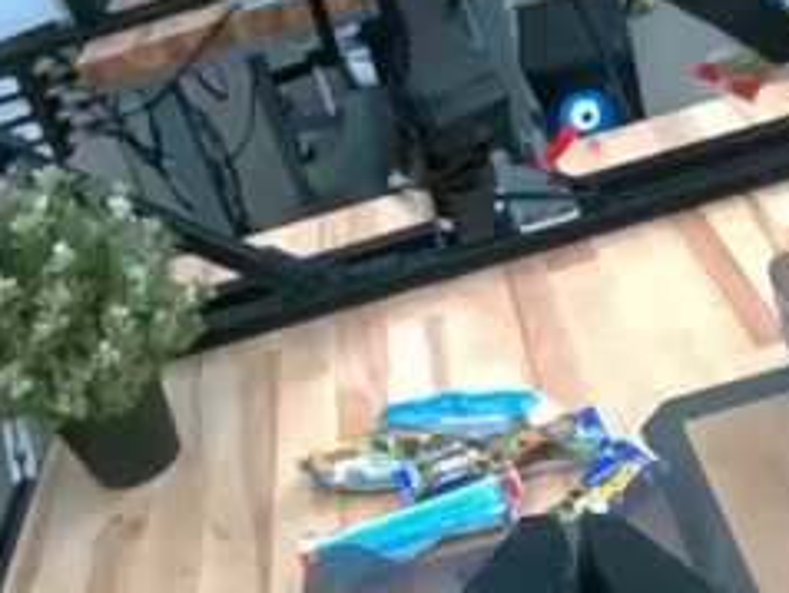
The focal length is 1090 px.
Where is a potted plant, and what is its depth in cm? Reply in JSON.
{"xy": [48, 309], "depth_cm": 62.6}
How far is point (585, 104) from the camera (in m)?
2.203
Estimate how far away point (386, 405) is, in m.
0.755
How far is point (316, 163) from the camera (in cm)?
299.2
